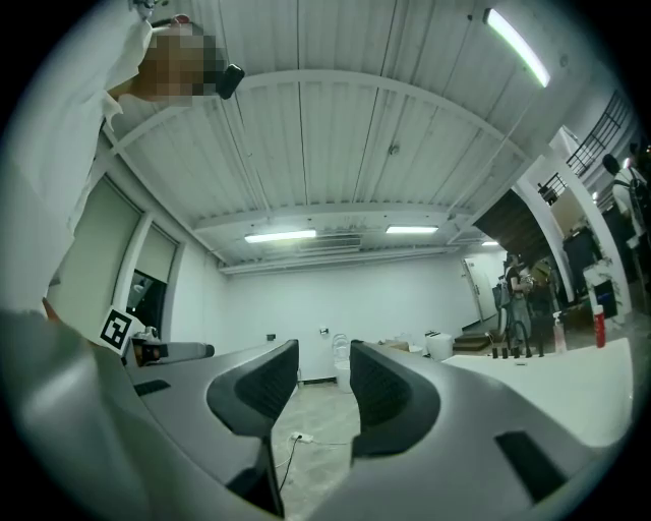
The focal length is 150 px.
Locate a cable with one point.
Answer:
(292, 454)

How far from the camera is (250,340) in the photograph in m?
2.979

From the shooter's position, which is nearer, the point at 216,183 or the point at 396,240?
the point at 216,183

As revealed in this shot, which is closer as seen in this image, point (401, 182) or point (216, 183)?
point (216, 183)

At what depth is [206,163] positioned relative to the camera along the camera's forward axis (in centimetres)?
140.9

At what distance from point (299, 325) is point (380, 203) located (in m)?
2.885

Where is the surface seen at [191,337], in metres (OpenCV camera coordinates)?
(-2.211, 1.232, 1.939)

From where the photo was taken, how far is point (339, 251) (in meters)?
3.291

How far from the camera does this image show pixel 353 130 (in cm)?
136.5

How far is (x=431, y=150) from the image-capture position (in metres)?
1.535

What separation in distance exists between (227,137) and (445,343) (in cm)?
484.9

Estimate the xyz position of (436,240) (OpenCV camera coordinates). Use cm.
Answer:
(307.3, -61.7, 370.2)

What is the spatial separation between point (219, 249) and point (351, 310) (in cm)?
315.8

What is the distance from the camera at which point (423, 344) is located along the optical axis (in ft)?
10.196

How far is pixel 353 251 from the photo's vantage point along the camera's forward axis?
340.9cm

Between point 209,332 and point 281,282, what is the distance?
6.087ft

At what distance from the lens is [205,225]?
2.154m

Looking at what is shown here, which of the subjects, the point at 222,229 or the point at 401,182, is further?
the point at 222,229
